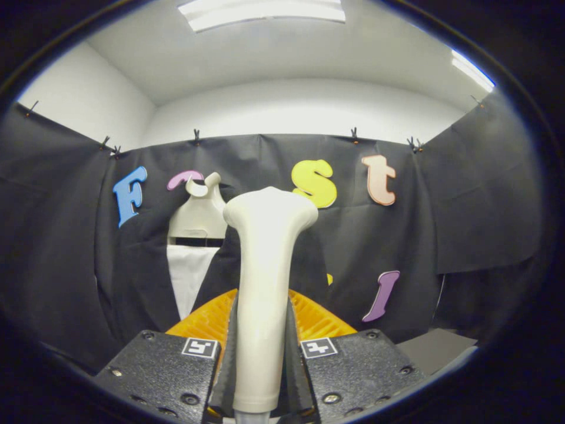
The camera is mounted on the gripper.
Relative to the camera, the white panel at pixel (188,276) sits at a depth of 0.24 meters.
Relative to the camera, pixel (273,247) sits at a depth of 0.13 meters.
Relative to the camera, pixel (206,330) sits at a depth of 0.08 meters.
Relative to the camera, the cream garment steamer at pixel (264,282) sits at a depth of 0.11 meters.
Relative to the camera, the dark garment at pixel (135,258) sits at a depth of 0.22 meters.
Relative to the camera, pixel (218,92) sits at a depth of 1.17 meters.
